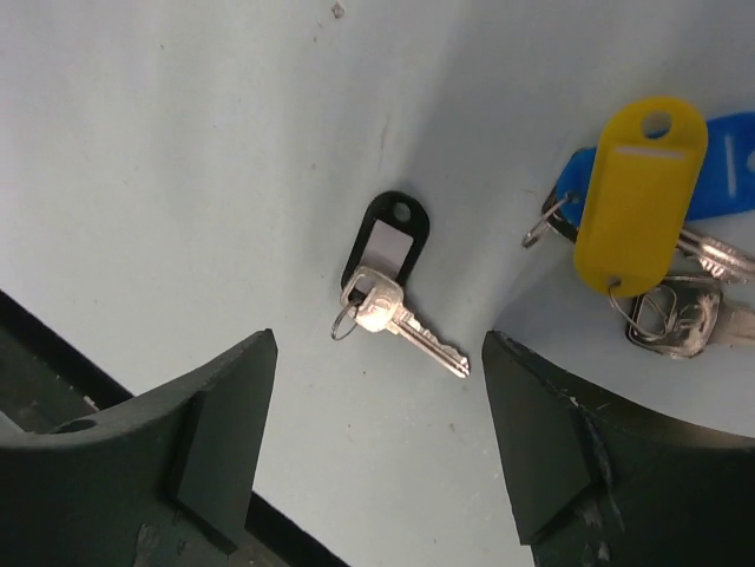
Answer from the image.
If I tell someone to run a cable straight from the camera to one object, which needs more cable, the blue-headed key at pixel <724, 189> or the silver key at pixel <381, 312>?
[A] the blue-headed key
[B] the silver key
Answer: [B]
After a 180-degree roll of the camera about its lens axis, is the silver key at pixel <381, 312> pictured to the right or left of the blue-headed key at pixel <724, 189>?
[A] left
[B] right
Answer: [B]
To slide the blue-headed key at pixel <724, 189> until it touches the silver key at pixel <381, 312>, which way, right or left, must the blue-headed key at pixel <724, 189> be pushed as seen in the image?
[A] left
[B] right
Answer: [A]
If the left and right halves of the photo were swapped, would the yellow-headed key at pixel <643, 180> end up in the left half?
[A] no
[B] yes
Answer: [B]
To move the yellow-headed key at pixel <643, 180> toward the frame edge it is already nearest, should the wrist yaw right or left?
[A] right
[B] left
Answer: [B]
Should the photographer's focus distance for the silver key at pixel <381, 312> be set nearer or farther compared with that for the blue-headed key at pixel <724, 189>?
[A] farther
[B] nearer
Answer: [A]
